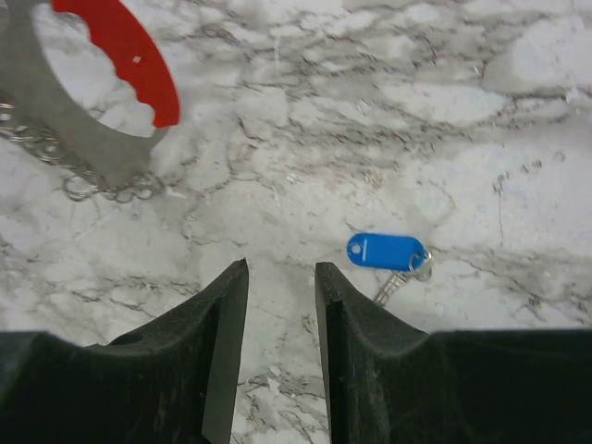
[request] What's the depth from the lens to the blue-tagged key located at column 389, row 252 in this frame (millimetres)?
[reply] Maybe 229 mm.
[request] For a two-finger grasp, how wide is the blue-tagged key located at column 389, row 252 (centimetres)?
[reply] That'd be about 2.1 cm.
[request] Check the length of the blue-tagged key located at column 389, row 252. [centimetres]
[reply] It comes to about 5.0 cm.
